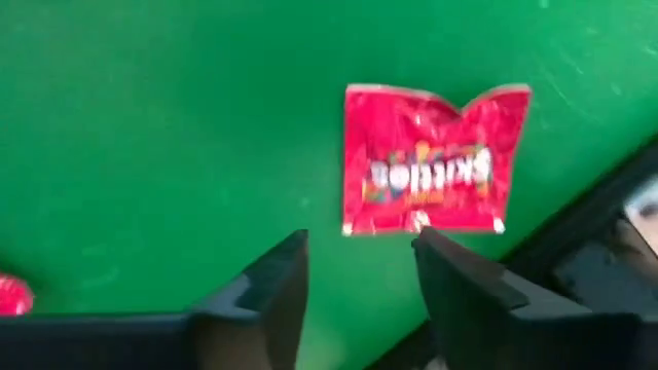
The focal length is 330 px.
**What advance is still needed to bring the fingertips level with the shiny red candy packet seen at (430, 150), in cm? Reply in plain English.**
Moving straight along its axis, the tool tip reaches the level of the shiny red candy packet seen at (430, 150) after 4.9 cm.

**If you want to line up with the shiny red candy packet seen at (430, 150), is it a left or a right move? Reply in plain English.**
Relative to my fingers, the shiny red candy packet seen at (430, 150) is on my right.

